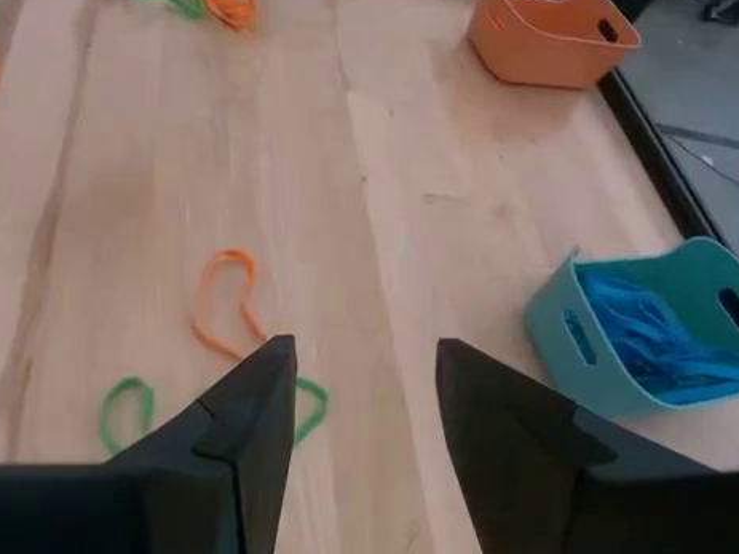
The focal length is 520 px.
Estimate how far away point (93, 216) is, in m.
0.284
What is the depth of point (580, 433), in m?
0.067
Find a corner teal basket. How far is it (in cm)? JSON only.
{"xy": [698, 280], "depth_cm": 36.2}
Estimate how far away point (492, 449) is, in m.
0.079
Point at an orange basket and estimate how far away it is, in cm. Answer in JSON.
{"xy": [549, 42], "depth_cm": 45.3}
